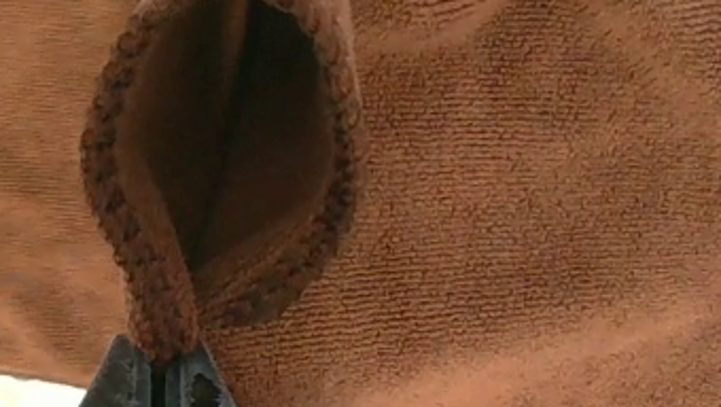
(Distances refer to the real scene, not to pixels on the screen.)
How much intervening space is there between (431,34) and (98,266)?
10.7 centimetres

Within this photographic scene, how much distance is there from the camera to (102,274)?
23.3cm

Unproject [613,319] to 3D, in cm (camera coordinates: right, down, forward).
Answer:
(5.2, 2.5, 21.0)

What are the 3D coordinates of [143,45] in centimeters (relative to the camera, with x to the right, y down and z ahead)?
(-2.7, -2.0, 11.3)

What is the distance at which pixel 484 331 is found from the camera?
0.674ft

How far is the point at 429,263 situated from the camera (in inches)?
7.69

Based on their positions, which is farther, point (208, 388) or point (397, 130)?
point (397, 130)

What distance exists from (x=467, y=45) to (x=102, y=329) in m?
0.124

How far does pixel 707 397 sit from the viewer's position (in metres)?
0.219

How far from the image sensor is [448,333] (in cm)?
20.3

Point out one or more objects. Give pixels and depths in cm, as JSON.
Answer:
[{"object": "brown towel", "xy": [639, 213], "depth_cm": 20.2}]

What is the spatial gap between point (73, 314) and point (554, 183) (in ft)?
0.421

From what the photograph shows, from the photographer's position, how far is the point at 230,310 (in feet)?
0.450

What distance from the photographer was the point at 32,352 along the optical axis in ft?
0.822

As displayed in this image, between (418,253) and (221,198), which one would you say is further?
(418,253)

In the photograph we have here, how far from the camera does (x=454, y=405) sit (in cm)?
21.7
